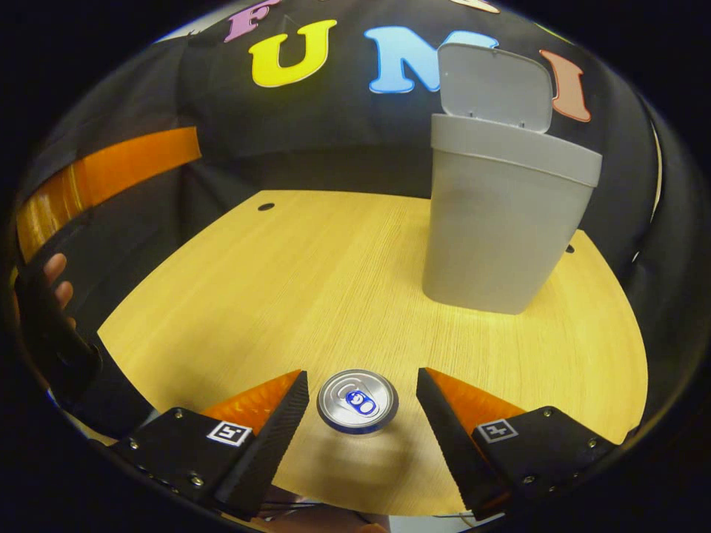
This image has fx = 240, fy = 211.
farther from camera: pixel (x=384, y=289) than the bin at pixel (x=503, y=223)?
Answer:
Yep.
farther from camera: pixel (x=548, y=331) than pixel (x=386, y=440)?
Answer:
Yep.
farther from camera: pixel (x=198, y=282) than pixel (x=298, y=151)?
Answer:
Nope.
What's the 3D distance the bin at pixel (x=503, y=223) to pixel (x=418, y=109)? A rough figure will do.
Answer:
Roughly 0.44 m.
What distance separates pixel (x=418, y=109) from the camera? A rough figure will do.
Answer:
Roughly 0.45 m.
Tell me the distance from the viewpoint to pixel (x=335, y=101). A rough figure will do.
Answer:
Roughly 0.49 m.
